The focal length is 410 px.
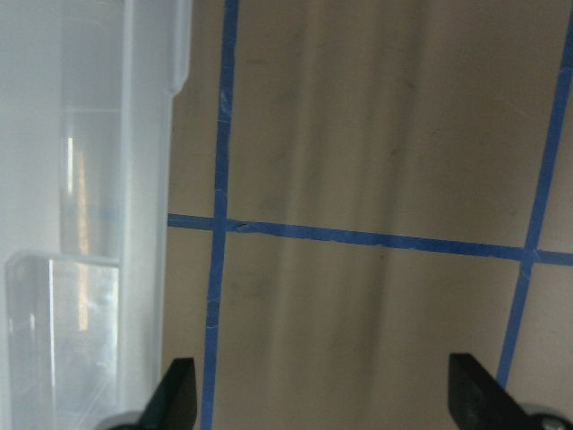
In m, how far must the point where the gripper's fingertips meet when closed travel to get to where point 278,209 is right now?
0.168

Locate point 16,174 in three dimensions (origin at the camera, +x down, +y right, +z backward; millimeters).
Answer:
(-28, -205, -307)

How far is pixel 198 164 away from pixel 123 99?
0.069 metres

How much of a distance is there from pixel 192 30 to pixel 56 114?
115 mm

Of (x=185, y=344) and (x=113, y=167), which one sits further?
(x=185, y=344)

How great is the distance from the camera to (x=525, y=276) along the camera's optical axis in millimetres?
322

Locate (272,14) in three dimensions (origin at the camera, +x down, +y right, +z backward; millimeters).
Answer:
(-137, -13, -287)

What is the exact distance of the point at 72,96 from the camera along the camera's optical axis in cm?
29.6

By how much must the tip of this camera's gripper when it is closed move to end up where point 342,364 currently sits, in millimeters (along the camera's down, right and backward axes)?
(64, 30, -178)

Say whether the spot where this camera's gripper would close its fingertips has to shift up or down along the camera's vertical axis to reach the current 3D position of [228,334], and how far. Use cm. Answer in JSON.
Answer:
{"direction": "down", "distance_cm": 3.9}

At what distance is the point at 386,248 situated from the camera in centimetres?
31.9

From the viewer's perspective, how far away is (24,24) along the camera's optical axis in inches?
11.29

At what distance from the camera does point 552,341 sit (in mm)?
332

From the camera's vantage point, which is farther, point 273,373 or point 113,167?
point 273,373

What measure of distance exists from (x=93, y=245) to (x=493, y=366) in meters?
0.333

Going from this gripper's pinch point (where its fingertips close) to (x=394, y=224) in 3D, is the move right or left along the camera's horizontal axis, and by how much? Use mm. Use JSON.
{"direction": "right", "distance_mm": 67}

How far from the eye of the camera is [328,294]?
0.326 meters

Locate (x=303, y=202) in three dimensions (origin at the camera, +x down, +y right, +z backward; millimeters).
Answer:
(-7, 9, -313)

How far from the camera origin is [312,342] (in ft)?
1.097

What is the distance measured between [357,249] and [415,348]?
0.096 meters

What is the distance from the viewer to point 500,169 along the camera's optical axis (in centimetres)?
30.7

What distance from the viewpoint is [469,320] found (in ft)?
1.081

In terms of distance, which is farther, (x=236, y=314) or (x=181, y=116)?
(x=236, y=314)

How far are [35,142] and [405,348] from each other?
32.4cm

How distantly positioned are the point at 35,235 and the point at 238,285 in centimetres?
16.0
